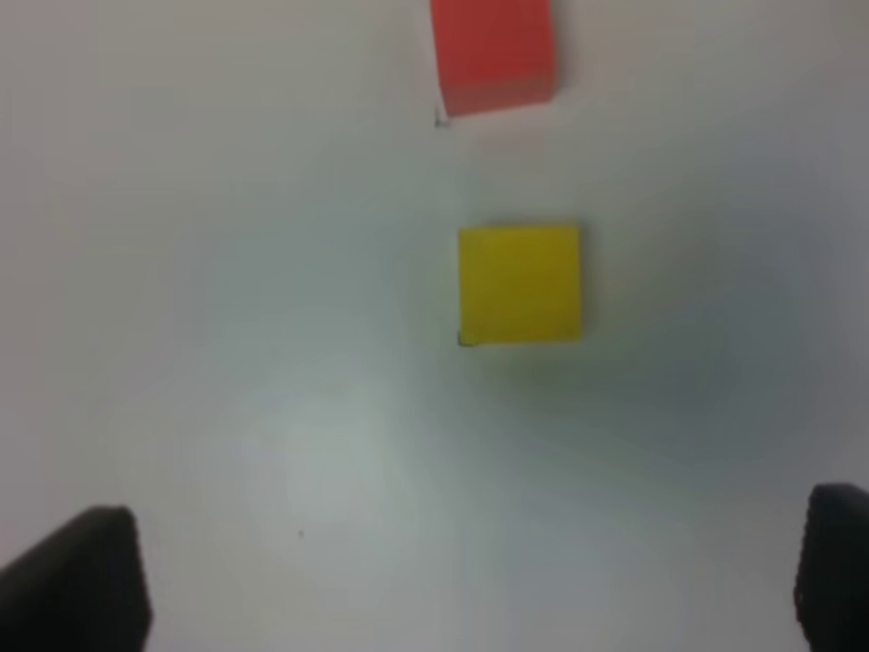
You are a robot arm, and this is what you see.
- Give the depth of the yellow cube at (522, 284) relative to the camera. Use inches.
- roughly 10.8 in
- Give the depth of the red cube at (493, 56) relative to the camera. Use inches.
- roughly 10.9 in
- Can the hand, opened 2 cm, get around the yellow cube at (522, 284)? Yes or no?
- no
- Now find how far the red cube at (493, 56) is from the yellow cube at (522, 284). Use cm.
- roughly 7.7 cm
